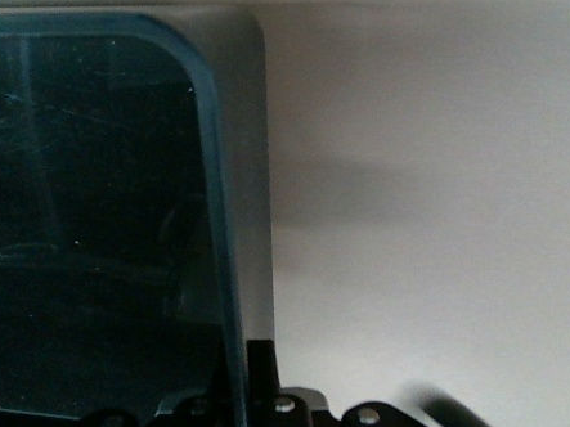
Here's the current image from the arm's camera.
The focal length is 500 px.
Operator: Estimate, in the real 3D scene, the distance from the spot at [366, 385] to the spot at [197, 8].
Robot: Roughly 23.4 centimetres.
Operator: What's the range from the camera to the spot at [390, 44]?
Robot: Roughly 18.9 centimetres.
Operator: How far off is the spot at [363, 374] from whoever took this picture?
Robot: Roughly 29.9 centimetres.
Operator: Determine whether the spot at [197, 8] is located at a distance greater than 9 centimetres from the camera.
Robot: Yes.
